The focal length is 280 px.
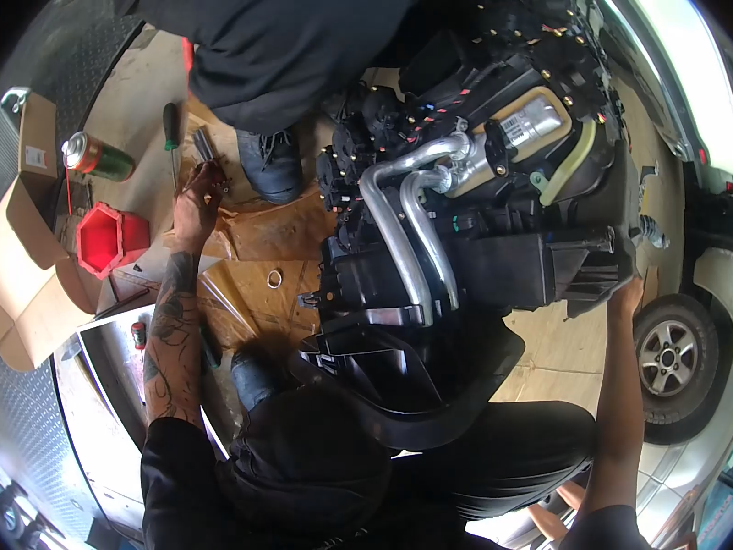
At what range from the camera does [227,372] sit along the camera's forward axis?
0.540 m

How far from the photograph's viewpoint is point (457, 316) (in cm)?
24.5

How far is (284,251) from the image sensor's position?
1.806 feet

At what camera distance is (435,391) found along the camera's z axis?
0.580ft

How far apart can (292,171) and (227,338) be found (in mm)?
366

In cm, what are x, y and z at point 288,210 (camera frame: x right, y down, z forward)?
(-15.4, -13.0, 53.8)

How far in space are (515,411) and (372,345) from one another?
27.4 centimetres

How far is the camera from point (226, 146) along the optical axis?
0.481 meters

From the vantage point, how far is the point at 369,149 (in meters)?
0.295

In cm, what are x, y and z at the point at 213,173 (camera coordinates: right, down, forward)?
(-29.6, -20.2, 46.5)

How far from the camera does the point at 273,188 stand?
0.477m

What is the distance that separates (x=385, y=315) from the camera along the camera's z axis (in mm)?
228

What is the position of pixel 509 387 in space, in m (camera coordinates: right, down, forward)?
(0.494, 0.379, 0.820)

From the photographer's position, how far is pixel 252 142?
17.06 inches

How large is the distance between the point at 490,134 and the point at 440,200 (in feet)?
0.320
